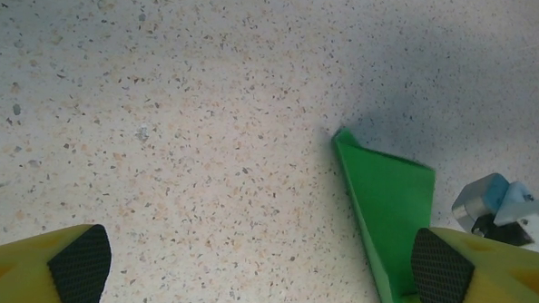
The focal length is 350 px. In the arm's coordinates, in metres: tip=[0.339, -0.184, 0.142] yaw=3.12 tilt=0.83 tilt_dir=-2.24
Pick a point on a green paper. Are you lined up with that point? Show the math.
Green paper: at (391, 188)
Going straight down, the gripper lands at: (136, 204)
Offset right in the image: about 0.195 m
Offset up in the image: about 0.006 m
Image right, in the arm's axes = (cos(yaw), sin(yaw)) = (cos(3.12), sin(3.12)) = (-1.000, 0.022)
Image up, in the arm's axes = (-sin(yaw), cos(yaw)) = (-0.022, -1.000)
Move = offset right * image right + offset up * image up = 0.195 * (-1.000, 0.022) + 0.006 * (-0.022, -1.000) = (-0.195, -0.002) m
Target = tip + move = (0.339, -0.184) + (-0.195, -0.002) = (0.144, -0.186) m
Length of the move = sqrt((-0.195)^2 + (-0.002)^2) = 0.195 m
Lined up (within 0.02 m)? 0.195 >= 0.02, so no
